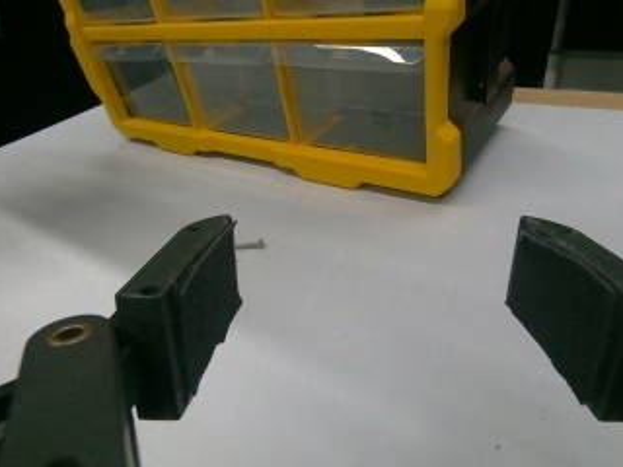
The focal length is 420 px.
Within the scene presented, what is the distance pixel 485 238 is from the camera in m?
0.252

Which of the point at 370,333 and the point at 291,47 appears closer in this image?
the point at 370,333

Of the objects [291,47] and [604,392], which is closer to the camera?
[604,392]

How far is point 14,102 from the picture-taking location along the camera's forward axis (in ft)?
2.654

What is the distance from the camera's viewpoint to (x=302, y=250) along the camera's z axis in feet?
0.904

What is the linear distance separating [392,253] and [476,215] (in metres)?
0.066

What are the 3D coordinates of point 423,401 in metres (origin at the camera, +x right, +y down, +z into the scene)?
(0.048, 0.071, 0.176)

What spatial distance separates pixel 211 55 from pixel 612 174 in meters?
0.310

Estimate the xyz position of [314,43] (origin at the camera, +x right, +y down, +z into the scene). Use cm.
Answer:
(0.2, -12.5, 27.8)

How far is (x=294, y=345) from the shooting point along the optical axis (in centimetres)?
21.4

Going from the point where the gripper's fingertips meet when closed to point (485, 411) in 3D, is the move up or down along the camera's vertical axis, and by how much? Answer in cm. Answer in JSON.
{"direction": "down", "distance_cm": 6.6}

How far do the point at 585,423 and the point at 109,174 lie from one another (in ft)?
1.399

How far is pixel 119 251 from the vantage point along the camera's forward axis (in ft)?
1.024

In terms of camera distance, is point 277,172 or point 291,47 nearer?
point 291,47

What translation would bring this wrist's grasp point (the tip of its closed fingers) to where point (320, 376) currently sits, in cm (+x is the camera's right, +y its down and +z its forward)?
(-1.2, 6.0, 8.5)

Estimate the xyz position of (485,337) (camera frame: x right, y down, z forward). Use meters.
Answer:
(0.083, 0.050, 0.196)

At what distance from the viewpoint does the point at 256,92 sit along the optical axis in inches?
13.65

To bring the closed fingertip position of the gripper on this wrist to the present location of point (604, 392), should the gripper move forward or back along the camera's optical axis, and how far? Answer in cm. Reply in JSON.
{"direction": "back", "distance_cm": 3.9}

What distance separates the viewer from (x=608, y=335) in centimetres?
6.9

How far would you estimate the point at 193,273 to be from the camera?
0.263ft

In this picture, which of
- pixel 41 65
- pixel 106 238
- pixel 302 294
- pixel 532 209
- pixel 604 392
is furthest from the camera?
pixel 41 65

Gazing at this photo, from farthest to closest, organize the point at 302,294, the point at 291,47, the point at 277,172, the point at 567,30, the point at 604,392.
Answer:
the point at 567,30, the point at 277,172, the point at 291,47, the point at 302,294, the point at 604,392

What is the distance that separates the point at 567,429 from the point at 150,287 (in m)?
0.164

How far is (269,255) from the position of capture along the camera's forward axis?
0.907 feet

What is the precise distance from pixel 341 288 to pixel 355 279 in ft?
0.034

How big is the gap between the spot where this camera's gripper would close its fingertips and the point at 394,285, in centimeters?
12.9

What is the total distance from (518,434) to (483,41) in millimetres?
237
